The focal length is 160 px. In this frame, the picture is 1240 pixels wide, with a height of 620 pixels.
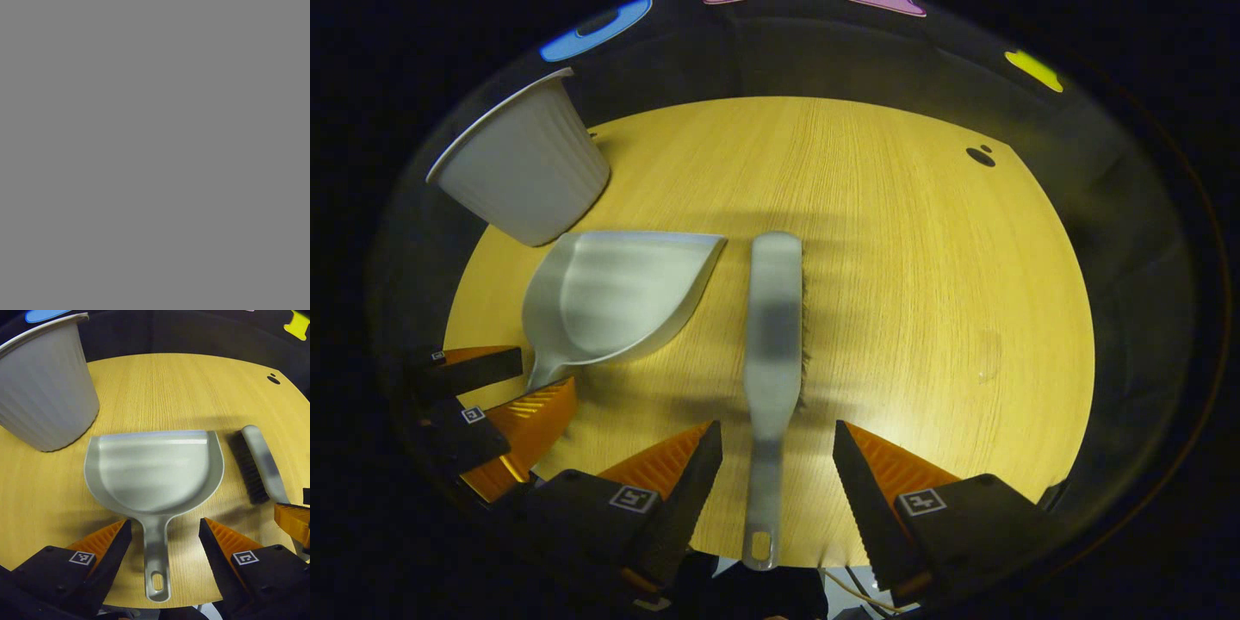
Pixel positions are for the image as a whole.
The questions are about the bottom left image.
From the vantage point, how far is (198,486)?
0.19 m

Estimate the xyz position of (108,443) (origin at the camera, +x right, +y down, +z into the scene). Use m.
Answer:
(-0.061, -0.032, 0.204)

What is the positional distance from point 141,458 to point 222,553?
0.507 ft

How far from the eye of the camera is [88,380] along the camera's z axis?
17.0 cm

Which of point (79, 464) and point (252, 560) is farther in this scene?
point (79, 464)

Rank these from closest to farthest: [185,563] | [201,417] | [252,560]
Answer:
[252,560] → [185,563] → [201,417]

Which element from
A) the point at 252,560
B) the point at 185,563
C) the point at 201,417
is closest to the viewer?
the point at 252,560

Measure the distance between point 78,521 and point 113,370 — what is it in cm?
33.8

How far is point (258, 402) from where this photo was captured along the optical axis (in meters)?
0.24

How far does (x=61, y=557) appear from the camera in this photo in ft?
0.21

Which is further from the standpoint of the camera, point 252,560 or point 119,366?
point 119,366

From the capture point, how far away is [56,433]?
0.18m

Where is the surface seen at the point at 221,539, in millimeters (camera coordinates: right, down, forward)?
(48, 62, 97)

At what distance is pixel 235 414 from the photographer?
0.756ft

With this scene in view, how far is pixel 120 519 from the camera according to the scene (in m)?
0.18

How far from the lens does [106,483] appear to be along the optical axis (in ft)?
0.64

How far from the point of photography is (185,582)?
0.473 ft

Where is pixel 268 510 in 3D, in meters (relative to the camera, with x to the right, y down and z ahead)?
(0.157, 0.072, 0.172)

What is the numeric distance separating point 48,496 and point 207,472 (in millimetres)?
228

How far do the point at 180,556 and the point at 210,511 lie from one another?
0.07 metres

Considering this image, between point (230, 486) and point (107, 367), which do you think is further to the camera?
point (107, 367)

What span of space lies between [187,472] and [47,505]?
208 mm

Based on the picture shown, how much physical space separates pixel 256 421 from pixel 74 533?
0.34 meters
